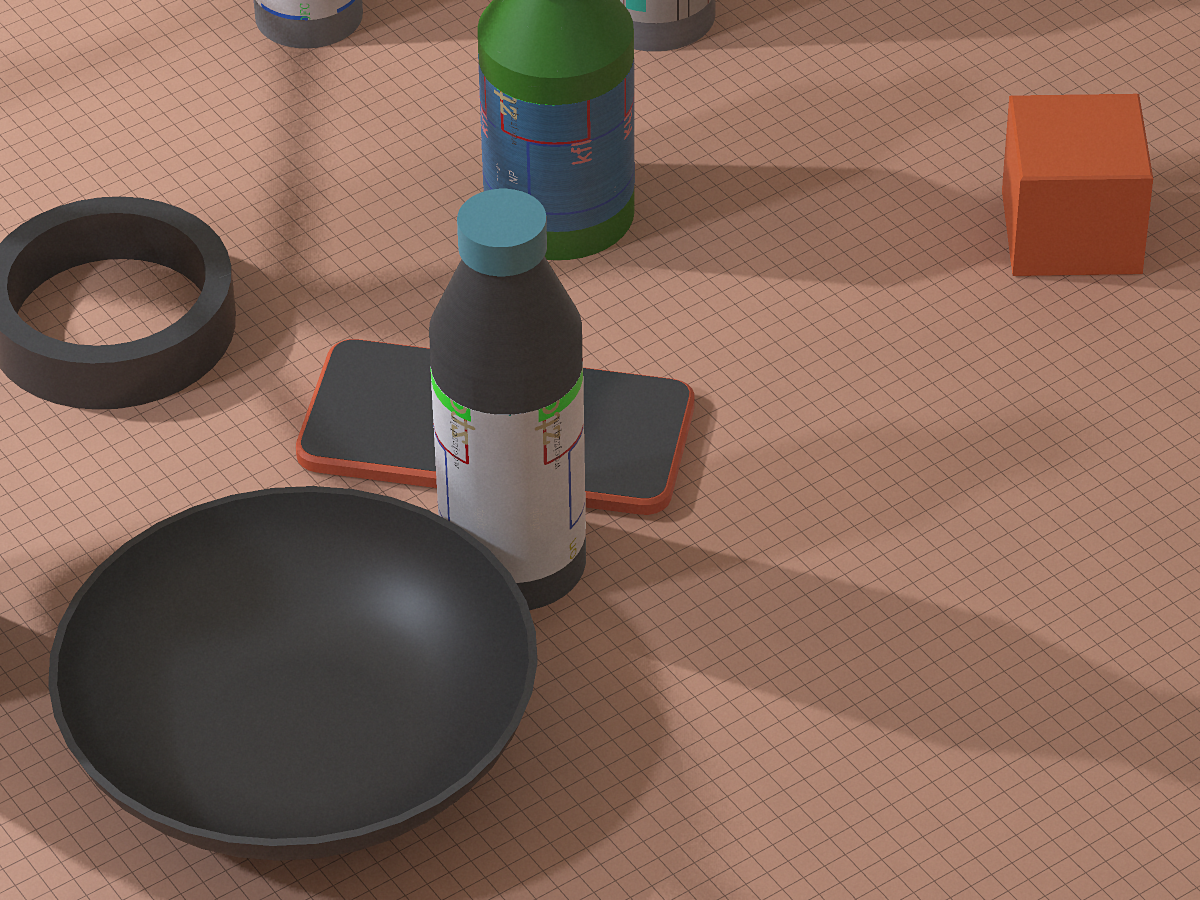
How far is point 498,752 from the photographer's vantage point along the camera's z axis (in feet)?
4.447

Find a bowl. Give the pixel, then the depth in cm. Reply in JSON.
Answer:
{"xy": [293, 671], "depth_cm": 143.3}

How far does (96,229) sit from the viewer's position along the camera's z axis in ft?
5.201

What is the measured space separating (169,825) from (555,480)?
0.190 m

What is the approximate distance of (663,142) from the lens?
64.76 inches

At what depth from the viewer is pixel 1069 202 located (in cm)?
155.7

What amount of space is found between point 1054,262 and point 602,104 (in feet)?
0.618

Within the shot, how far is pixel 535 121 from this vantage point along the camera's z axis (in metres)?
1.546

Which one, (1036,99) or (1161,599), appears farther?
(1036,99)

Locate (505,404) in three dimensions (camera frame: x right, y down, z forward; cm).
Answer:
(-3.2, -1.6, 138.6)

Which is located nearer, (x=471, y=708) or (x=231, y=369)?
(x=471, y=708)

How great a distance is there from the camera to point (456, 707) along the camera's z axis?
4.635 feet

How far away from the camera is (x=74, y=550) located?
1483 mm

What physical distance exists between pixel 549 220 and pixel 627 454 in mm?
122

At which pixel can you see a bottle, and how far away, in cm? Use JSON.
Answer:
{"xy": [511, 398], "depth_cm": 138.4}

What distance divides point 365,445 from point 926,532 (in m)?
0.211

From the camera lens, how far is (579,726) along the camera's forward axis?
1.419 meters

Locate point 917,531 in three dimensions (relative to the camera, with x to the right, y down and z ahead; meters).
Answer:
(0.116, 0.030, 1.485)

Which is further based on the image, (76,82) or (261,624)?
(76,82)
